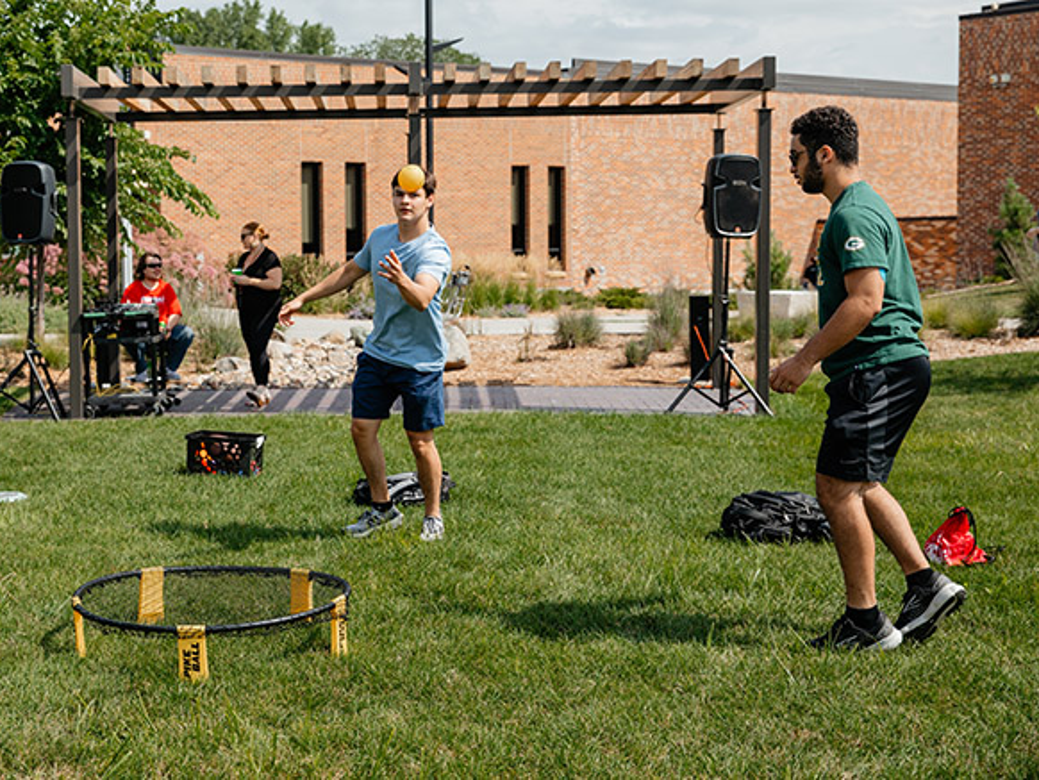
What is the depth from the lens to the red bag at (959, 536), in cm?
529.7
